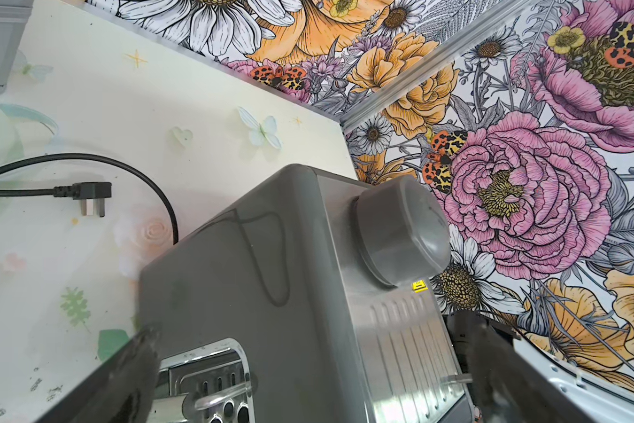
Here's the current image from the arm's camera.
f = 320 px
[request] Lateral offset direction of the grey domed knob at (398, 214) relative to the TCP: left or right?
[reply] right
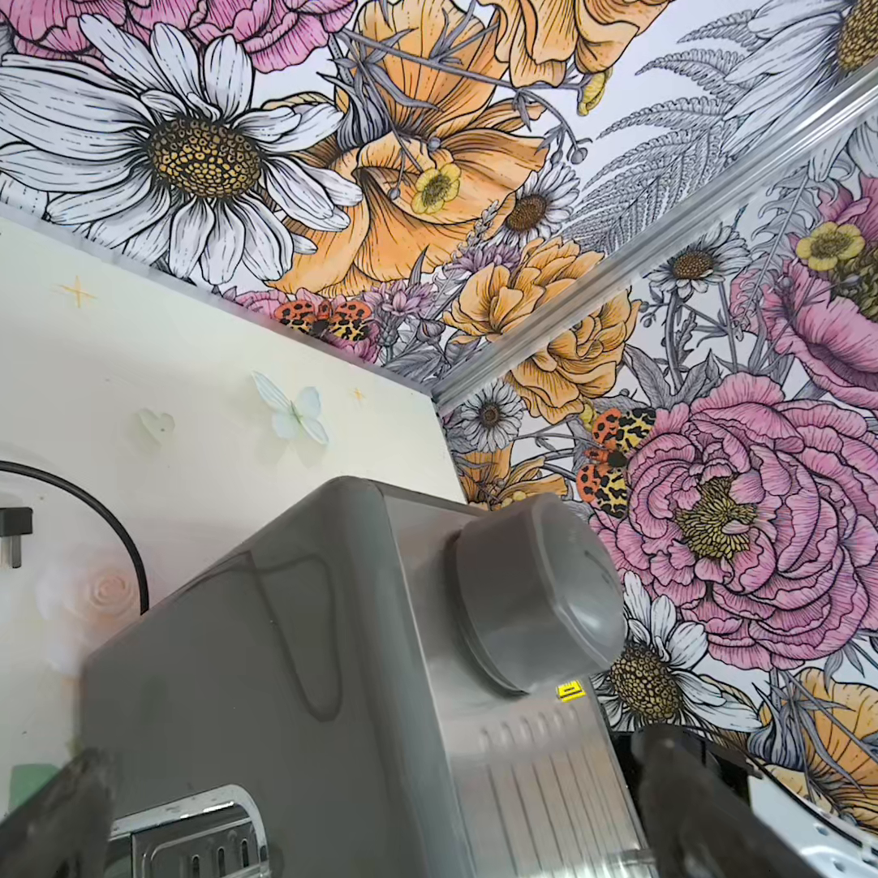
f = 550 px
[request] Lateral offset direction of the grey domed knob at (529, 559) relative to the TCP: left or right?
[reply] right
